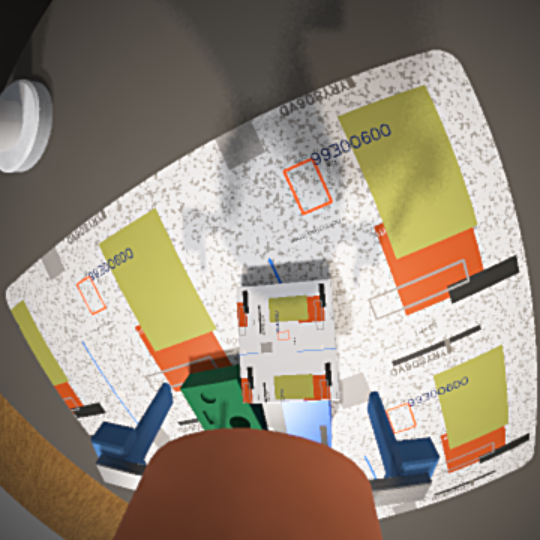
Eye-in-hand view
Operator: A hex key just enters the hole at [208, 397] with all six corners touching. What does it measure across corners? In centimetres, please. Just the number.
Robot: 1.3
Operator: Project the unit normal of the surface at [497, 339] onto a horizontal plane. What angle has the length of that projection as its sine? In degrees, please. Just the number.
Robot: 0
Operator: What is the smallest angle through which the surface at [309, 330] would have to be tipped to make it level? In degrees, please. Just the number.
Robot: 27
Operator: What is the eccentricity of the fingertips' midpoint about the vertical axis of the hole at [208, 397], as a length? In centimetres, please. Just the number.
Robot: 8.5
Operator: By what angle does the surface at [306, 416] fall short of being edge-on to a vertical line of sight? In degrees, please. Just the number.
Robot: 90
